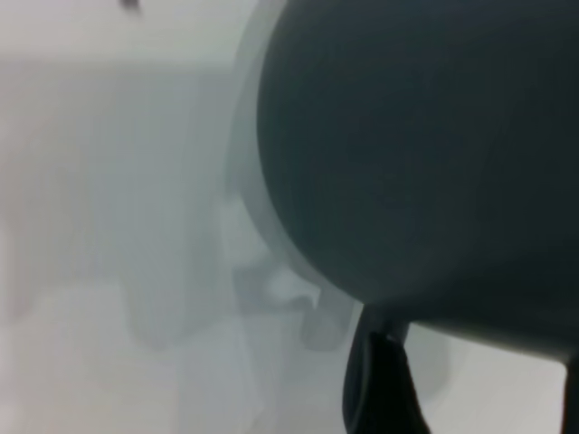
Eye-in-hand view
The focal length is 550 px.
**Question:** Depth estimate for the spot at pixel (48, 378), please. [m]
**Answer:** 0.119 metres

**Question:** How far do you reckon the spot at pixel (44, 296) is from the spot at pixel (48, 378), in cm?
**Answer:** 1.8 centimetres

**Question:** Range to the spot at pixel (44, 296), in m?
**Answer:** 0.116 metres

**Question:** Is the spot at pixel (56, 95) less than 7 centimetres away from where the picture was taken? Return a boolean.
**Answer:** False

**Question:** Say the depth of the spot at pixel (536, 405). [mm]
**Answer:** 218 millimetres

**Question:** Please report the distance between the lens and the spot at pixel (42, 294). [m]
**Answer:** 0.116 metres

